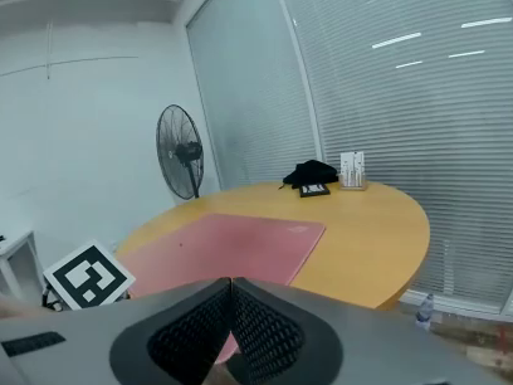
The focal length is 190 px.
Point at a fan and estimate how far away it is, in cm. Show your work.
Position in the image: (179, 149)
Edges: (157, 152), (203, 152)
Span in the image = 203 - 157 = 46 px
True span ≈ 37.8 cm
Distance from the camera = focal length * true span / span in the image = 190 * 37.8 / 46 = 156.1 cm
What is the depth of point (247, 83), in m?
1.24
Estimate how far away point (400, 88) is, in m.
0.61
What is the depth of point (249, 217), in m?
0.62
